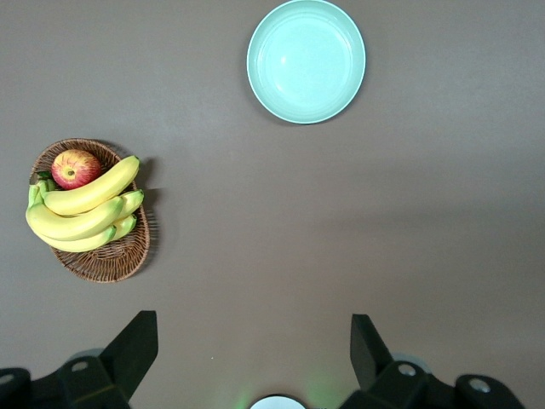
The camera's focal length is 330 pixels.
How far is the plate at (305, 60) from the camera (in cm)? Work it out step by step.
True span ~ 19.8 cm
Edge pixels: (247, 61), (364, 61)
Apparent span = 364 - 247 = 117 px
Distance = focal length * true span / apparent span = 330 * 19.8 / 117 = 55.8 cm
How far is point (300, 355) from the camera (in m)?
0.694
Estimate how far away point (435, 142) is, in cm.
59.3
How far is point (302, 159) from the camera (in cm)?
61.0
